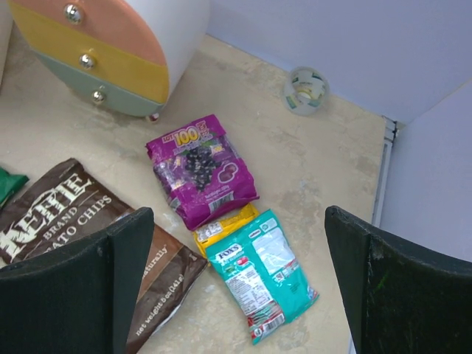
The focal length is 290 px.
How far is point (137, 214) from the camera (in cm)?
12.9
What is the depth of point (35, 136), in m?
0.484
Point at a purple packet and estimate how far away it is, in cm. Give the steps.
Pixel: (207, 182)
Edges: (180, 128), (222, 214)
Apparent size = sqrt((222 - 180)^2 + (214 - 128)^2) = 96 px
Physical size: about 16.0 cm
Distance = focal length * physical size / apparent size = 290 * 16.0 / 96 = 48.3 cm
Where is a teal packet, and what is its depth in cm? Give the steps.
Pixel: (256, 263)
Edges: (237, 230), (287, 323)
Apparent size = sqrt((287 - 237)^2 + (323 - 230)^2) = 106 px
Physical size: about 16.1 cm
Distance = focal length * physical size / apparent size = 290 * 16.1 / 106 = 44.0 cm
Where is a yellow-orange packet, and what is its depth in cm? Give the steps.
Pixel: (215, 231)
Edges: (197, 246), (250, 203)
Apparent size = sqrt((250 - 197)^2 + (246 - 203)^2) = 68 px
Physical size: about 11.7 cm
Distance = focal length * physical size / apparent size = 290 * 11.7 / 68 = 49.9 cm
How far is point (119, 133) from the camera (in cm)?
52.0
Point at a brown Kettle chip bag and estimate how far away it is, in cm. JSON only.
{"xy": [66, 206], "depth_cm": 41.8}
